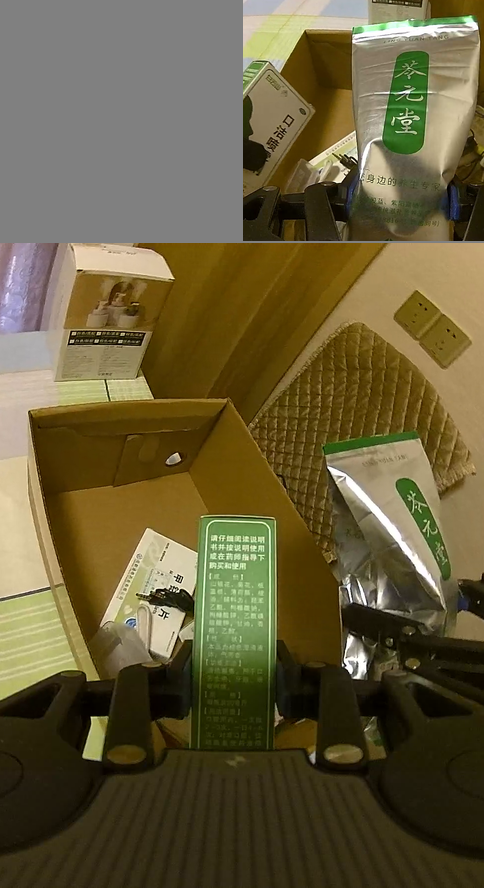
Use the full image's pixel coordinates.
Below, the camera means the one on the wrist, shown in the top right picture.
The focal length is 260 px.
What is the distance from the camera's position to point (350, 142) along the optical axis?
37.2cm

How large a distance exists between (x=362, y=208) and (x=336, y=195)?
0.011 metres

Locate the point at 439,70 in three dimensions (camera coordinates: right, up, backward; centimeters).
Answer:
(3.5, 2.3, -11.6)

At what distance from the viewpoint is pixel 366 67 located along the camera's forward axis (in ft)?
0.426

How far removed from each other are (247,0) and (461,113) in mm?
809

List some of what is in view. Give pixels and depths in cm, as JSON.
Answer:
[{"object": "green label", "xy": [414, 105], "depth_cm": 11.2}]

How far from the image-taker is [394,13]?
52.8cm

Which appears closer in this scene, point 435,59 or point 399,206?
point 399,206

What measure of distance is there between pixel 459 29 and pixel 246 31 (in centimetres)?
61.9

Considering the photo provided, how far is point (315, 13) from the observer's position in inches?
24.47

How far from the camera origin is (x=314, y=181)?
1.067ft

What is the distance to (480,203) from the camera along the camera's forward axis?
7.6 centimetres

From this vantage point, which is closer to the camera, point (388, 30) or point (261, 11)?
point (388, 30)

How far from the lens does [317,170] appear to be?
34.6 centimetres

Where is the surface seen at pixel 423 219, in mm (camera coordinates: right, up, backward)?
(22, -39, -96)

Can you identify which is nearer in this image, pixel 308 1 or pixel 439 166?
pixel 439 166

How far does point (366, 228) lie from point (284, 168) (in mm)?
262

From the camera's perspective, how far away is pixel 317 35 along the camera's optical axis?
0.372 metres
